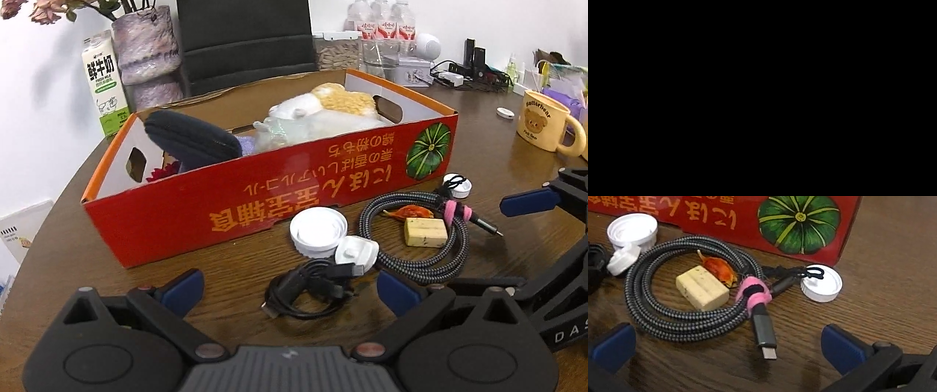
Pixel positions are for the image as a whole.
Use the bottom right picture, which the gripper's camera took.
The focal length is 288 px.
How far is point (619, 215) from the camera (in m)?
0.26
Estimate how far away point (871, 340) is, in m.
0.17
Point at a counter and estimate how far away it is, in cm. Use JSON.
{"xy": [921, 257], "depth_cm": 23.9}
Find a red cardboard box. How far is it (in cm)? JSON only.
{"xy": [698, 207], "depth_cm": 22.1}
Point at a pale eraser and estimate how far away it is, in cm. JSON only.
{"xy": [702, 288], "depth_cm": 18.0}
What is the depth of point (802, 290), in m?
0.20
